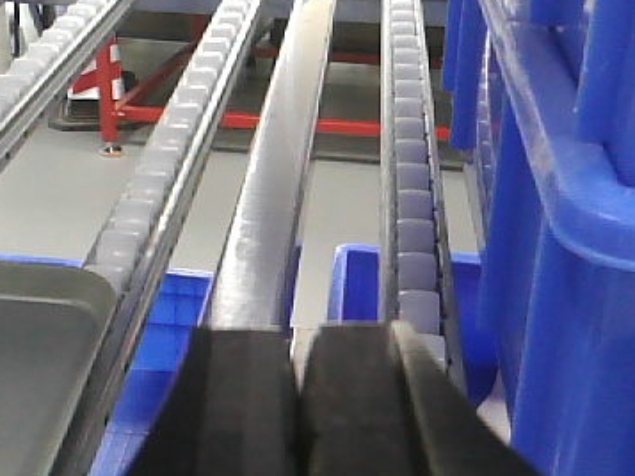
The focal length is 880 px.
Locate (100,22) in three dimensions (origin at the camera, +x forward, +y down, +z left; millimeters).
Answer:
(894, -225, 226)

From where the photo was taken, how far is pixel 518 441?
333 millimetres

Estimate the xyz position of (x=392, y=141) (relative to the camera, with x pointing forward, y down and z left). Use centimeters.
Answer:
(65.3, -7.2, -5.5)

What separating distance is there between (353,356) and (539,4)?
26.2 centimetres

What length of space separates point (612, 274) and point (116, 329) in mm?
280

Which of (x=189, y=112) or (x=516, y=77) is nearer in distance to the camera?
(x=516, y=77)

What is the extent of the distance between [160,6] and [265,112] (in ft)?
1.652

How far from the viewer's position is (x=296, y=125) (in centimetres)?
64.3

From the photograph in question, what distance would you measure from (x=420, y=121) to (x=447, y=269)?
199 mm

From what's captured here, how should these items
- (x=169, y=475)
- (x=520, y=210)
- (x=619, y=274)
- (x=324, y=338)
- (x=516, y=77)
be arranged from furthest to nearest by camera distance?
(x=520, y=210) → (x=516, y=77) → (x=619, y=274) → (x=324, y=338) → (x=169, y=475)

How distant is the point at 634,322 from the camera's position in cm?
25.2

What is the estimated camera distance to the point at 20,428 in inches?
14.48

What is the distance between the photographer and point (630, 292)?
24.7 cm

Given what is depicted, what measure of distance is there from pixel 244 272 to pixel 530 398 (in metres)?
0.184

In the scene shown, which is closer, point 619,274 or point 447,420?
point 447,420

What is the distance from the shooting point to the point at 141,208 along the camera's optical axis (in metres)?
0.553

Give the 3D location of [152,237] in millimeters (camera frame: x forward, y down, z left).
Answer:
(533, -1, 100)

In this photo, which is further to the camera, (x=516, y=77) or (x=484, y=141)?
(x=484, y=141)

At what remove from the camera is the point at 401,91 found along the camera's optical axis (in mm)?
725

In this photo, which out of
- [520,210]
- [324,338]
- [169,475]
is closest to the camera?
[169,475]

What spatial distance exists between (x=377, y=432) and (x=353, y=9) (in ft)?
3.648

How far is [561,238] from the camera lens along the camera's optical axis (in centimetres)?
22.7

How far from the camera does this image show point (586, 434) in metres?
0.275
